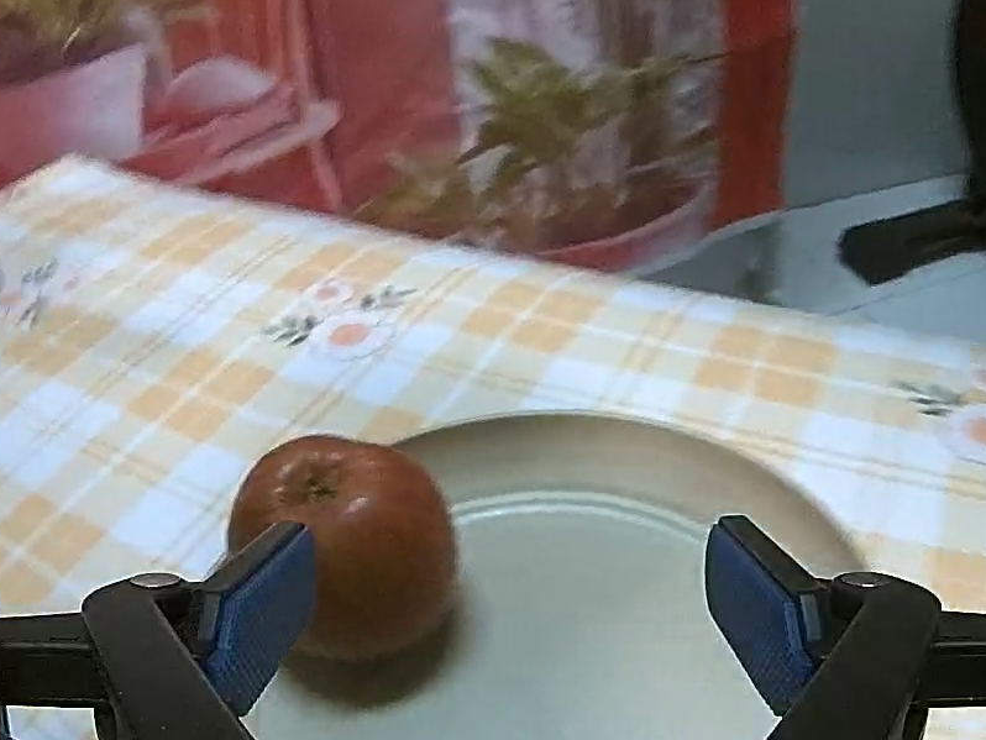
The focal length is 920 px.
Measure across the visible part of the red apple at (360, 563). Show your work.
Real size ~ 6.7 cm
Edges: (285, 442), (413, 649)
Apparent size = sqrt((413 - 285)**2 + (649 - 442)**2) = 243 px
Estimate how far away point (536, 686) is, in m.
0.242
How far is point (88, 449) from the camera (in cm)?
35.0
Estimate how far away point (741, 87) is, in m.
0.927
